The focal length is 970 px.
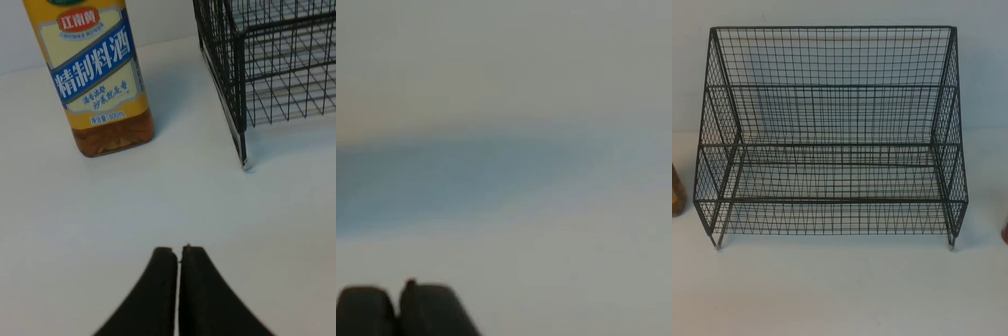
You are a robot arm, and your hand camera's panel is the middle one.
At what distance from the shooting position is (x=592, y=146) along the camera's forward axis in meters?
0.424

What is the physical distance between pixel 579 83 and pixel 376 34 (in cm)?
10.3

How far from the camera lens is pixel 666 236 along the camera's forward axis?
1.263 feet

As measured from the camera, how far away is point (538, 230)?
378mm

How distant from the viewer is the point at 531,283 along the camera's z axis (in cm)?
35.5

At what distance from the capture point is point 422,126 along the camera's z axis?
1.383ft

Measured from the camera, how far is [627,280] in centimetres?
36.3

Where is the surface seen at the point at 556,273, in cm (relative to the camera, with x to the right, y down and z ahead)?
(1.8, 3.8, 36.1)

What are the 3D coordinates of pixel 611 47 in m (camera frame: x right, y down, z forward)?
(0.052, -0.059, 0.491)

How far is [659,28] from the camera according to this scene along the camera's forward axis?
512mm

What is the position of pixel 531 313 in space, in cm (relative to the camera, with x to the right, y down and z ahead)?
(0.9, 5.0, 34.3)

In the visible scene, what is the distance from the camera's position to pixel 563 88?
45.8cm

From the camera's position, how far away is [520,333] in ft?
1.100
